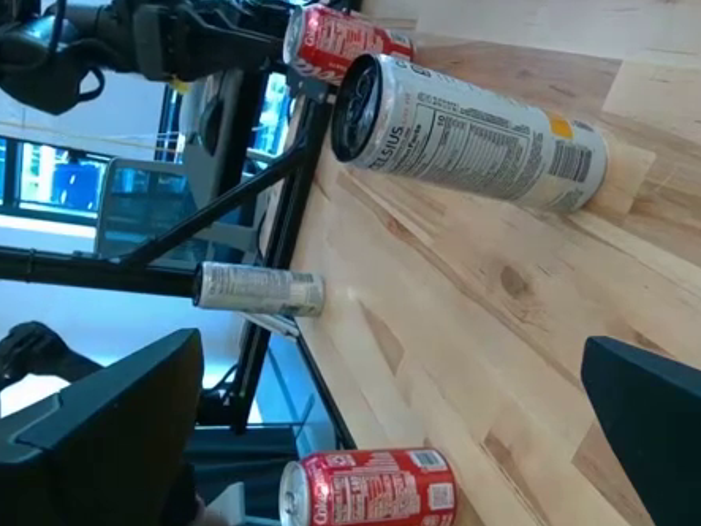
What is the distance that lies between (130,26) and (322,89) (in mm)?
289

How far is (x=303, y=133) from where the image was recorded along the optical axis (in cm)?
76.5

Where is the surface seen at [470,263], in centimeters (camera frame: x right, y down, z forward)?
(9.6, 0.1, 40.8)

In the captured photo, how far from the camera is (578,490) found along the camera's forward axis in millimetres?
293

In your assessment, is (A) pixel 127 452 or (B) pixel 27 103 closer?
(A) pixel 127 452

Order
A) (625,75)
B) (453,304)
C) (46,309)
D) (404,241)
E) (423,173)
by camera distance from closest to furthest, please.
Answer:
(423,173) → (625,75) → (453,304) → (404,241) → (46,309)

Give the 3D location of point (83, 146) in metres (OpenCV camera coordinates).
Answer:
(-1.475, -0.641, 2.821)

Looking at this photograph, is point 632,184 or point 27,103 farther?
point 27,103

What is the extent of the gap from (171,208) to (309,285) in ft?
7.476

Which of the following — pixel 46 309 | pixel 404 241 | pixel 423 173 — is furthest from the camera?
pixel 46 309

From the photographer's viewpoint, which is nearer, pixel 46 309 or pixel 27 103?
pixel 27 103

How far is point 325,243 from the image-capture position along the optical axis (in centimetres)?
68.7

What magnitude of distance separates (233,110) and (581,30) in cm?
84.9

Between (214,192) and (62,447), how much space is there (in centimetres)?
114.5

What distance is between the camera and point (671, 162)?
26.7cm

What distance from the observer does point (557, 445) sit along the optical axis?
0.309 m

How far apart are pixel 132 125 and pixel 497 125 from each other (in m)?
2.964

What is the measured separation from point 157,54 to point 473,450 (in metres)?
0.395

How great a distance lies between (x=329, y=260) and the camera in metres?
0.669

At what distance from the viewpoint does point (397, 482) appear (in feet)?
1.192

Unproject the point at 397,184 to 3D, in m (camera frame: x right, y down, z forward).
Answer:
(0.049, -0.081, 0.530)

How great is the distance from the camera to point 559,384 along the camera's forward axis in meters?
0.315

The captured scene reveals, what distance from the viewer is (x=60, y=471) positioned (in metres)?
0.061
